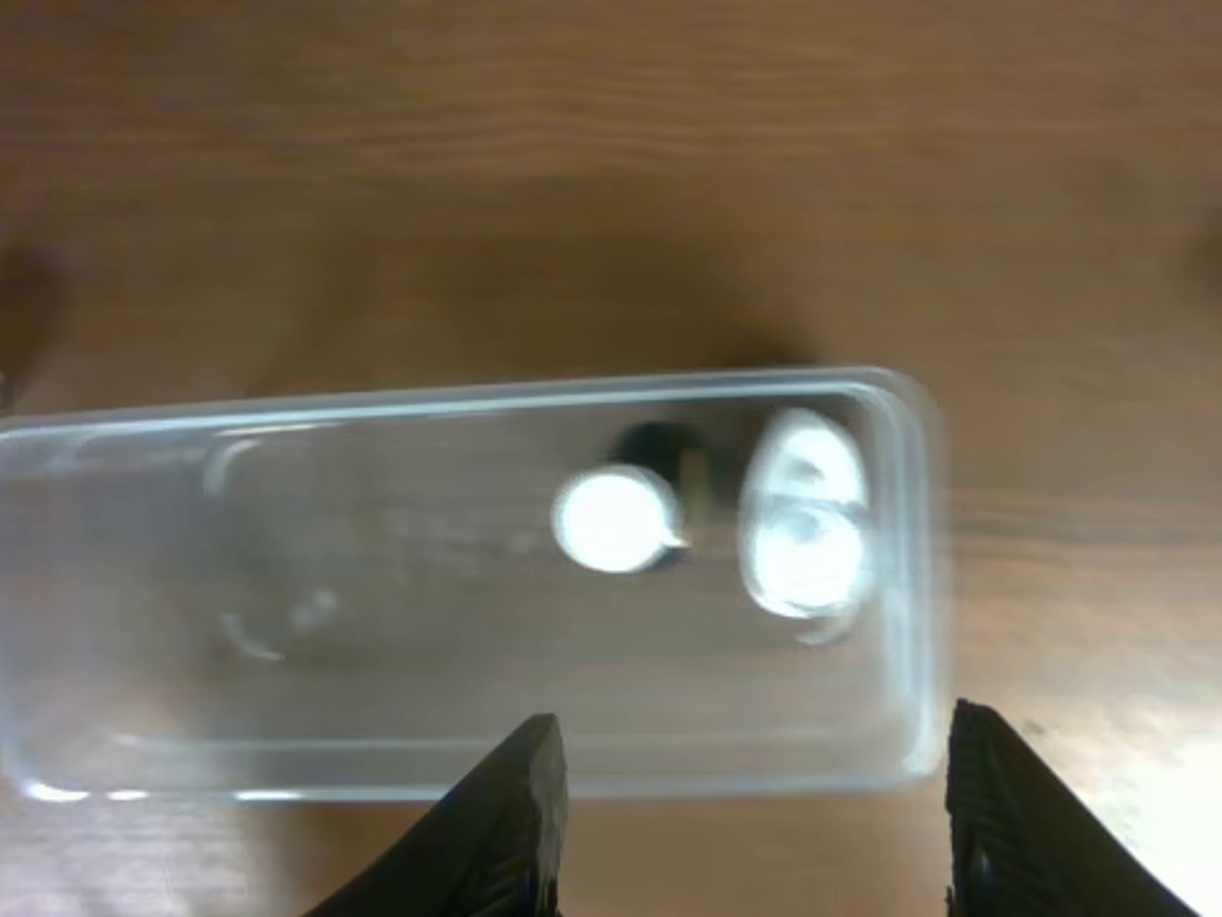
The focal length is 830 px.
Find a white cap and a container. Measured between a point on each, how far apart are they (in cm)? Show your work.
White cap: pixel (617, 513), depth ≈ 23.8 cm
Container: pixel (283, 610), depth ≈ 37.4 cm
Difference in the image plane ≈ 17.8 cm
Depth difference = 37.4 - 23.8 = 13.6 cm
Straight-line distance = √(difference in the image plane² + depth difference²) = √(17.8² + 13.6²) = 22.4 cm
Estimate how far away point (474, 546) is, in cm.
36.4
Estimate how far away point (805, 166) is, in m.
0.337
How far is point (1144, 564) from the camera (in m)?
0.346
